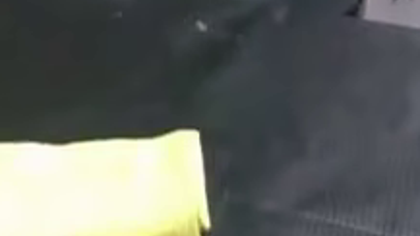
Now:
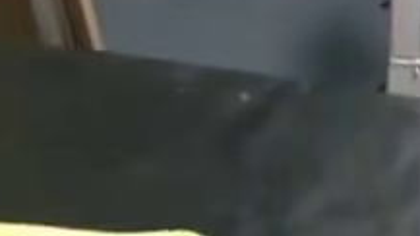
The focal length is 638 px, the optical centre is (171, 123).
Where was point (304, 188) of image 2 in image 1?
[281, 157]
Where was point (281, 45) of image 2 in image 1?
out of view
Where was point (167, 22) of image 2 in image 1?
out of view
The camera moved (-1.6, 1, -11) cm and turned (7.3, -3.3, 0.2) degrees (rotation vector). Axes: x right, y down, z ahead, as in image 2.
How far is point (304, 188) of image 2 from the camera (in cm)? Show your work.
Match in image 1: (281, 157)
Lens distortion: small
With the camera's turn undone = (281, 157) rotated by (-7.3, 3.3, -0.2) degrees = (322, 240)
Shift in y = 240 − 188 = 52 px
Pixels from centre = 240 − 123 = 117 px
Depth = (focal length × move down − pixels from centre × move ahead) / shift = (638 × 1 − 117 × (-11)) / 52 = (638 − (-1287)) / 52 = 1925 / 52 = 37.0 cm
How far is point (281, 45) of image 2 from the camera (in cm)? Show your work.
Match in image 1: out of view, so can't triangulate
Depth by eye ≈ 215.0 cm
